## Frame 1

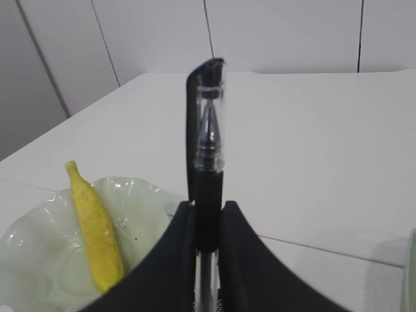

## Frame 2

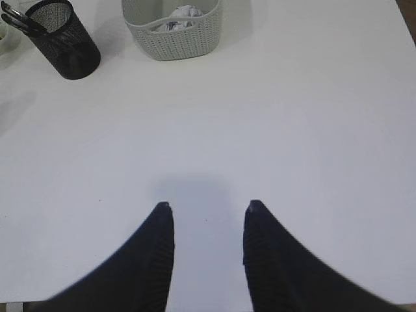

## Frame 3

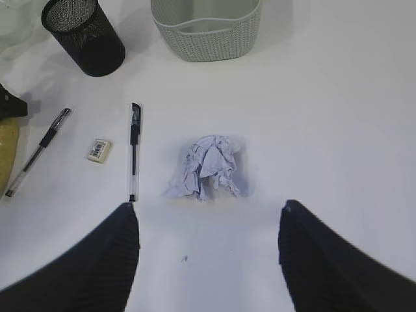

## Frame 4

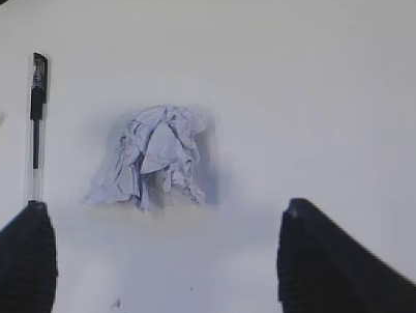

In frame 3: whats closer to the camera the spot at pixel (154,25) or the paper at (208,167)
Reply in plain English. That would be the paper at (208,167).
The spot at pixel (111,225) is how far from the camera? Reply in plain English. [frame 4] It's about 0.410 m away.
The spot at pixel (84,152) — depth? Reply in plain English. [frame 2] Around 0.486 m.
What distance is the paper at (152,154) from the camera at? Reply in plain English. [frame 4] It's 0.385 m away.
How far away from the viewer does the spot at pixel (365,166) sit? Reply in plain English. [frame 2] It's about 0.416 m away.
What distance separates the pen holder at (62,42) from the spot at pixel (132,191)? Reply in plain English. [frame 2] It's about 0.251 m.
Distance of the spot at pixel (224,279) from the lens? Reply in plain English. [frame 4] It's roughly 0.392 m from the lens.
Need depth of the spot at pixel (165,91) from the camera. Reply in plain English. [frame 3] 0.487 m, roughly.
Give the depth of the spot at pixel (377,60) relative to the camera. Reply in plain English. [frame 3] 0.446 m, roughly.
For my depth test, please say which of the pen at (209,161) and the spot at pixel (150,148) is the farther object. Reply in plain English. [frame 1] It would be the spot at pixel (150,148).
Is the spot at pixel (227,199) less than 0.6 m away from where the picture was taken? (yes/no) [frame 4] yes
